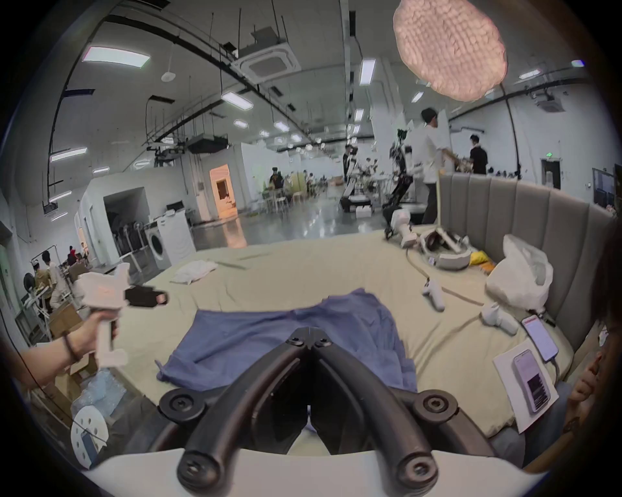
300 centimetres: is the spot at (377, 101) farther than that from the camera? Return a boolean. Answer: true
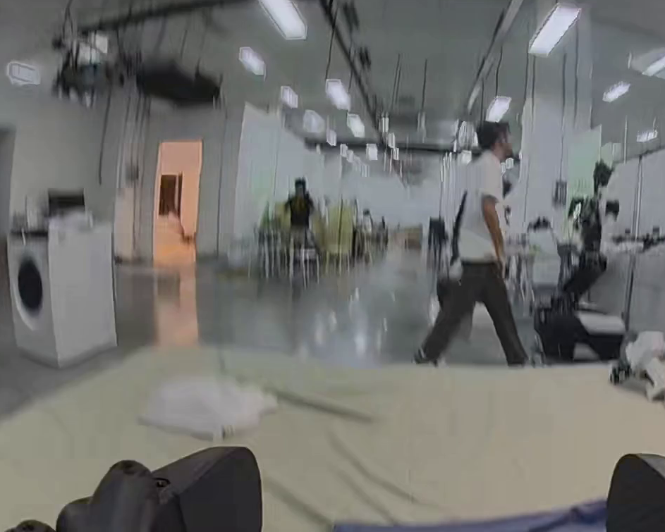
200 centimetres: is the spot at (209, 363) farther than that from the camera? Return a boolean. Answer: false
